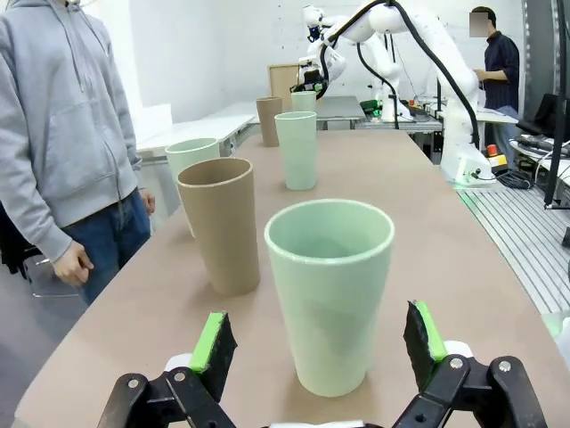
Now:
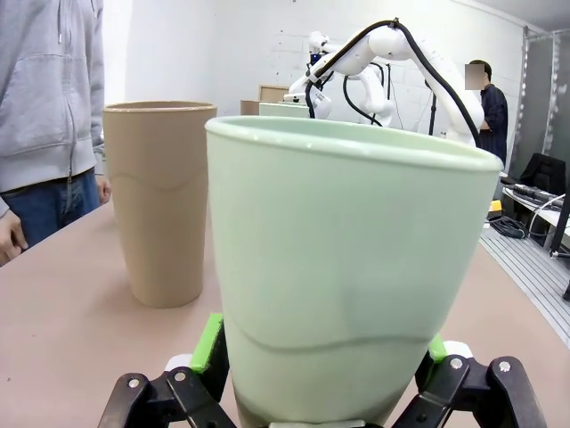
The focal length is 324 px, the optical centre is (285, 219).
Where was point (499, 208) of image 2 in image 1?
[504, 162]
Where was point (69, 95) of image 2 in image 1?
[103, 133]
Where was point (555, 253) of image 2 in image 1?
[549, 206]
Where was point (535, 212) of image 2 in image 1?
[539, 163]
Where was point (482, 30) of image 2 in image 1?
out of view
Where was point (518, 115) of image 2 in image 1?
[526, 56]
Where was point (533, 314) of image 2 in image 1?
[501, 273]
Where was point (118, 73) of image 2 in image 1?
[130, 83]
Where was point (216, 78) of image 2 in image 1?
[224, 63]
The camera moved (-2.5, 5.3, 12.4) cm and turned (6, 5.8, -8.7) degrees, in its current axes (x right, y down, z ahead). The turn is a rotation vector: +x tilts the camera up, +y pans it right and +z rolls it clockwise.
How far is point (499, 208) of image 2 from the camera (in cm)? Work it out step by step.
Same point in image 1: (504, 162)
Lens distortion: too large to triangulate
Estimated depth ≈ 97.0 cm
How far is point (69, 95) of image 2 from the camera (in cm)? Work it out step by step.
Same point in image 1: (103, 133)
Lens distortion: too large to triangulate
Estimated depth ≈ 57.0 cm
